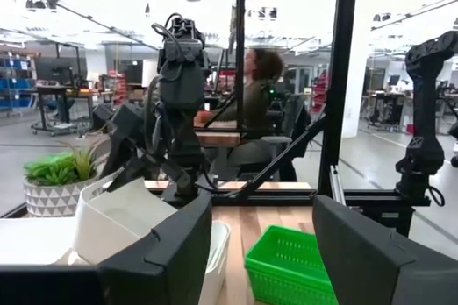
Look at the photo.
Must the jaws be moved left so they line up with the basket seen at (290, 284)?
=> No.
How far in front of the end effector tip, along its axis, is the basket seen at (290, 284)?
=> 20.3 cm.
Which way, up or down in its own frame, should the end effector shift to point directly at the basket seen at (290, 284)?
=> Down.
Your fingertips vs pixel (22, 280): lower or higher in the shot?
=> Higher.
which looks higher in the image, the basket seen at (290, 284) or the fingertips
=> The fingertips.
